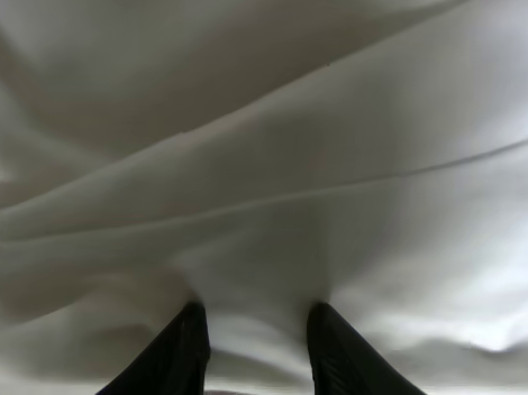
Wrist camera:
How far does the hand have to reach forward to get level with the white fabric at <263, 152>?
approximately 0.010 m

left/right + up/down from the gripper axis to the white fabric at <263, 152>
0.002 m to the right / 0.043 m up

